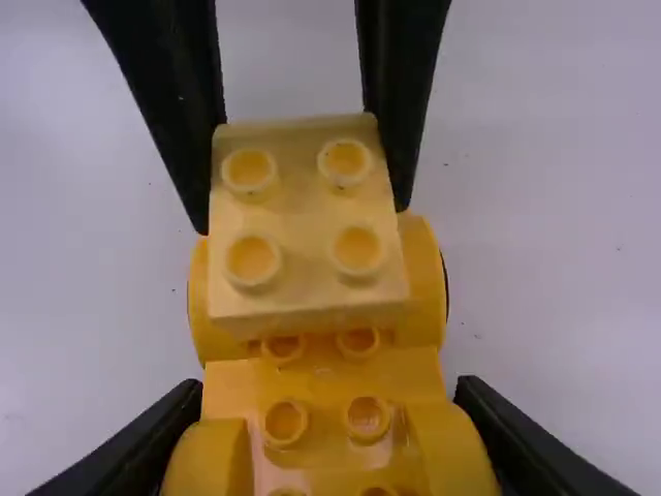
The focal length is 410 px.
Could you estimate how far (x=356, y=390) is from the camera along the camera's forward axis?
8.3 centimetres

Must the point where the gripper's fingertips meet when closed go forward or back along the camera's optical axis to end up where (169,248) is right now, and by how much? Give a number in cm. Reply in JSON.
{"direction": "forward", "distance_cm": 3.2}

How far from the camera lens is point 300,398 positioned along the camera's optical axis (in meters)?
0.082

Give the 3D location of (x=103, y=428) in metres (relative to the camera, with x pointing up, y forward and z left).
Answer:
(-0.044, 0.100, 0.057)

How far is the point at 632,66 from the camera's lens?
0.560 feet

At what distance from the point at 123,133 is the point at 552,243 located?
158 mm

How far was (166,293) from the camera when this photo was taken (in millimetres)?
119

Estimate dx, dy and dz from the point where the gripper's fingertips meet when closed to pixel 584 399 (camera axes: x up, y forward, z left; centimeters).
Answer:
(-0.2, 0.5, -6.2)

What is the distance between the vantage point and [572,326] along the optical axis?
110 millimetres

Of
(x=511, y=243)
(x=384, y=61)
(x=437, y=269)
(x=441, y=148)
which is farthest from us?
(x=441, y=148)

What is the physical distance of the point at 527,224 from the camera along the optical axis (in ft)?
0.422

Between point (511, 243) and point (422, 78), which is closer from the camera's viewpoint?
point (422, 78)

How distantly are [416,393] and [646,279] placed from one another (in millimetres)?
85

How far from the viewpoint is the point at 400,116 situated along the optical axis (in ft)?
0.230

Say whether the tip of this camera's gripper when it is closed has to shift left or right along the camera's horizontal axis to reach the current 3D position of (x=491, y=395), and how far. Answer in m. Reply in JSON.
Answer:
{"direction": "right", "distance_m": 0.031}

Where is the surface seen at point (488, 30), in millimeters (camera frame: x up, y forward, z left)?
(104, 187, -73)

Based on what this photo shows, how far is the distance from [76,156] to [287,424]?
0.432 ft

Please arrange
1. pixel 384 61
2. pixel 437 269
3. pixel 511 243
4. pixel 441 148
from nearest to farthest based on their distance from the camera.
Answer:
pixel 384 61 → pixel 437 269 → pixel 511 243 → pixel 441 148

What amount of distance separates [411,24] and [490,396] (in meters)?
0.068

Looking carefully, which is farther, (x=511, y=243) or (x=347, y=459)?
(x=511, y=243)

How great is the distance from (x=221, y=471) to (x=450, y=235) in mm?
92

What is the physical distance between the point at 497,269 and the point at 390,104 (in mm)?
71

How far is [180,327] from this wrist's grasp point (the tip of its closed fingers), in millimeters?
49

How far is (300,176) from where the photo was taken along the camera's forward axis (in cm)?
7.4

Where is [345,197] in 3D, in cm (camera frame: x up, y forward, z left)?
(1.0, 7.3, -0.2)

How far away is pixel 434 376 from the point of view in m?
0.085

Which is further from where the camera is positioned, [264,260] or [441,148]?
[441,148]
